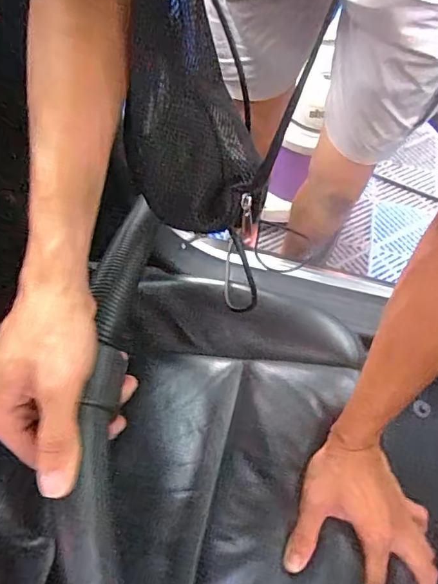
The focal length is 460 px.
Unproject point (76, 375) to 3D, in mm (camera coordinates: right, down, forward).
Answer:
(-82, 48, 262)

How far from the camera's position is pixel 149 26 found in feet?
1.165

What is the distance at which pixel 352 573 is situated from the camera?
0.385 m

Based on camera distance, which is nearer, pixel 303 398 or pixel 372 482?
pixel 372 482

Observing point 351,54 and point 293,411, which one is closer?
point 293,411

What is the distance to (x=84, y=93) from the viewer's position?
1.029 ft

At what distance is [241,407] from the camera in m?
0.488

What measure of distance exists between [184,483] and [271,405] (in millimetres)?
119

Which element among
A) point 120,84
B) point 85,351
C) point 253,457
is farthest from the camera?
point 253,457

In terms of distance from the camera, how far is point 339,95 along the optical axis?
2.001ft

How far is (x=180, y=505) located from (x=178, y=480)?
0.025 meters

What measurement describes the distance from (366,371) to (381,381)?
25 millimetres

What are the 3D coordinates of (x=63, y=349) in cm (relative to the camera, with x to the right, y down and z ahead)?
(-9.0, 3.3, 26.3)

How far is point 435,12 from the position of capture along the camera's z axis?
0.492 m

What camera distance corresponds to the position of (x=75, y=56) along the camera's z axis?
12.33 inches

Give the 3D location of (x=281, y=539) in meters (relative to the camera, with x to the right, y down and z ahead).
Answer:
(0.057, 0.224, 0.410)

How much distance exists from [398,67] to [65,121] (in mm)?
412

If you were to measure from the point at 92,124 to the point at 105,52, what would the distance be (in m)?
0.053

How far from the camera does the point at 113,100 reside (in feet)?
1.080

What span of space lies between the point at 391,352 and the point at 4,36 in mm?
471

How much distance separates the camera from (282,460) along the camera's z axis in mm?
448

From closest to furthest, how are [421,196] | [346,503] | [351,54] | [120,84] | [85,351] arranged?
[85,351], [120,84], [346,503], [351,54], [421,196]

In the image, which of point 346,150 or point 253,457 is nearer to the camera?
point 253,457
